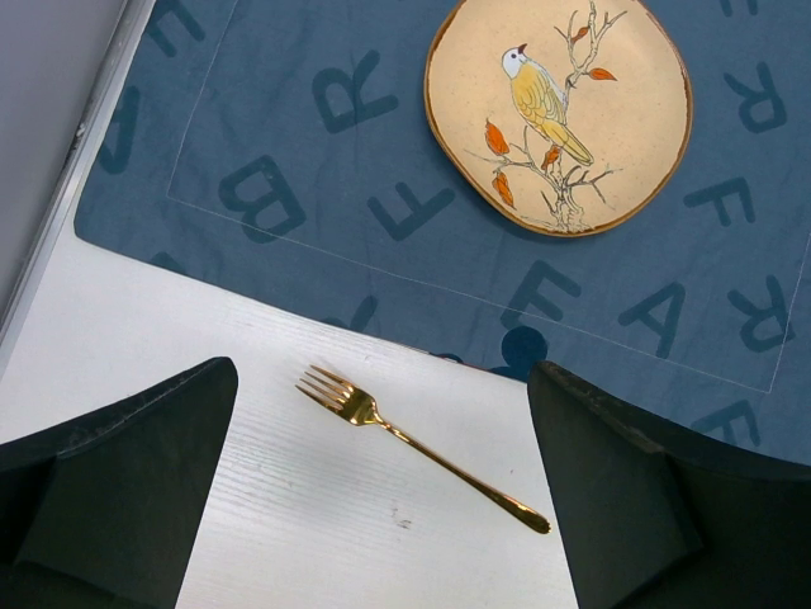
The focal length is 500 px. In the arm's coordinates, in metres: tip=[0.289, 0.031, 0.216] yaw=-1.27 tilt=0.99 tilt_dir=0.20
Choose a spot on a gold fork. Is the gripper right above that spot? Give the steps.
Gold fork: at (336, 393)
Going straight down, the gripper lands at: (347, 363)
Error right in the picture ≈ -0.007 m
Error up in the picture ≈ -0.021 m
Picture right, in the arm's axes = (cos(yaw), sin(yaw)) = (cos(-1.27), sin(-1.27)) = (0.296, -0.955)
Picture up, in the arm's axes = (-sin(yaw), cos(yaw)) = (0.955, 0.296)
Move = error right × picture right + error up × picture up = -0.007 × (0.296, -0.955) + (-0.021) × (0.955, 0.296) = (-0.022, 0.000) m
New position = tip + move = (0.289, 0.031) + (-0.022, 0.000) = (0.267, 0.031) m
Distance to move = √((-0.022)² + 0.000²) = 0.022 m
Lined up (within 0.02 m)? 0.022 ≥ 0.02, so no
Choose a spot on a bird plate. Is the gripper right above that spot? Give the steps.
Bird plate: at (559, 102)
Going straight down, the gripper lands at: (347, 363)
Error right in the picture ≈ 0.153 m
Error up in the picture ≈ 0.196 m
Picture right, in the arm's axes = (cos(yaw), sin(yaw)) = (cos(-1.27), sin(-1.27)) = (0.296, -0.955)
Picture up, in the arm's axes = (-sin(yaw), cos(yaw)) = (0.955, 0.296)
Move = error right × picture right + error up × picture up = 0.153 × (0.296, -0.955) + 0.196 × (0.955, 0.296) = (0.232, -0.088) m
New position = tip + move = (0.289, 0.031) + (0.232, -0.088) = (0.521, -0.057) m
Distance to move = √(0.232² + (-0.088)²) = 0.248 m
Lined up (within 0.02 m)? 0.248 ≥ 0.02, so no
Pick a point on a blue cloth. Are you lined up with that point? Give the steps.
Blue cloth: at (271, 168)
Going straight down, the gripper lands at: (347, 363)
Error right in the picture ≈ -0.056 m
Error up in the picture ≈ 0.136 m
Picture right, in the arm's axes = (cos(yaw), sin(yaw)) = (cos(-1.27), sin(-1.27)) = (0.296, -0.955)
Picture up, in the arm's axes = (-sin(yaw), cos(yaw)) = (0.955, 0.296)
Move = error right × picture right + error up × picture up = -0.056 × (0.296, -0.955) + 0.136 × (0.955, 0.296) = (0.113, 0.094) m
New position = tip + move = (0.289, 0.031) + (0.113, 0.094) = (0.402, 0.125) m
Distance to move = √(0.113² + 0.094²) = 0.147 m
Lined up (within 0.02 m)? 0.147 ≥ 0.02, so no
